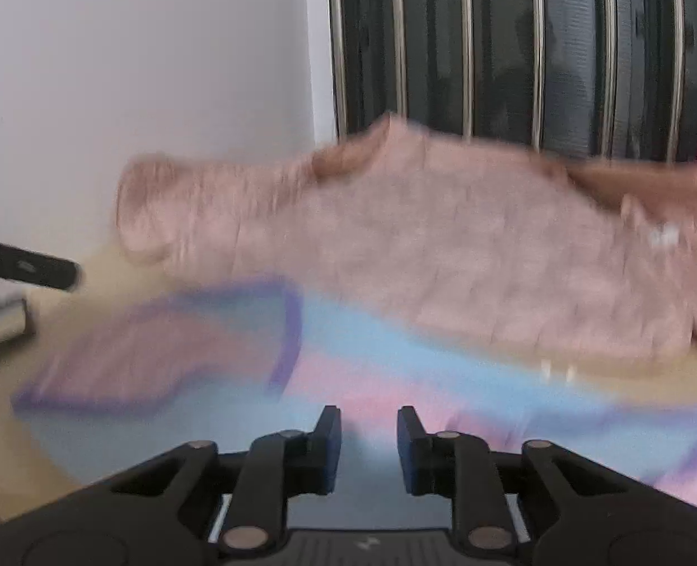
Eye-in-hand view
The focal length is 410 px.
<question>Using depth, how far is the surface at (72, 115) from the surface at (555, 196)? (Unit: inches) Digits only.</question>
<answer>28.1</answer>
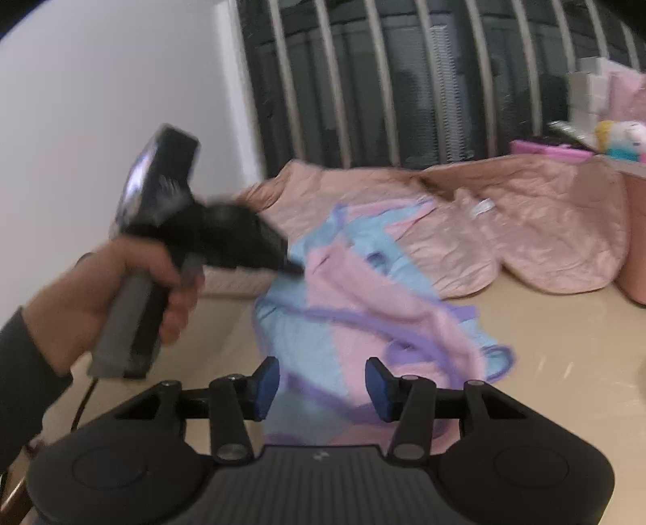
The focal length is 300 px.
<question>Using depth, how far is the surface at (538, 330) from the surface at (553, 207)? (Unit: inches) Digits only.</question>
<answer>11.6</answer>
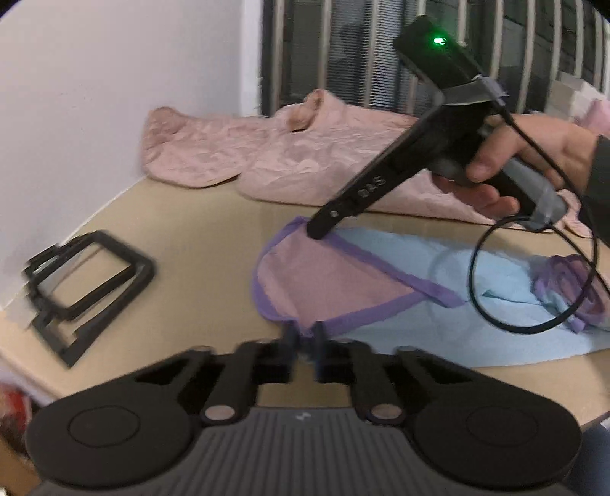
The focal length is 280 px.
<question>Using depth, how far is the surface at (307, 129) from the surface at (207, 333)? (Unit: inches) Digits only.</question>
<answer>23.5</answer>
